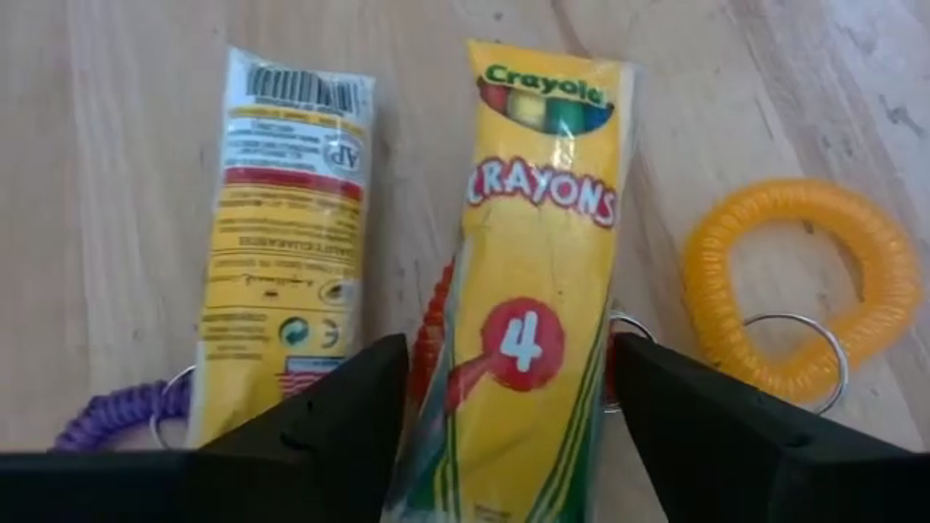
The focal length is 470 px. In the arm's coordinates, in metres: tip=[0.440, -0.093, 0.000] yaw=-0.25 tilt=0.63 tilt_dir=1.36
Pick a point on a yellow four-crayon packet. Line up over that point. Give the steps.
Yellow four-crayon packet: at (531, 276)
Spot straight below the gripper: (511, 348)
Offset right in the picture ≈ 0.001 m
Offset up in the picture ≈ 0.008 m
Picture right, in the arm's axes = (cos(yaw), sin(yaw)) = (cos(-0.25), sin(-0.25)) = (0.969, -0.247)
Picture up, in the arm's axes = (-sin(yaw), cos(yaw)) = (0.247, 0.969)
Move = offset right * picture right + offset up * picture up = 0.001 * (0.969, -0.247) + 0.008 * (0.247, 0.969) = (0.003, 0.008) m
New position = tip + move = (0.440, -0.093) + (0.003, 0.008) = (0.443, -0.085) m
Length of the move = sqrt(0.003^2 + 0.008^2) = 0.009 m
Lined up already (within 0.02 m)? 0.009 < 0.02, so yes
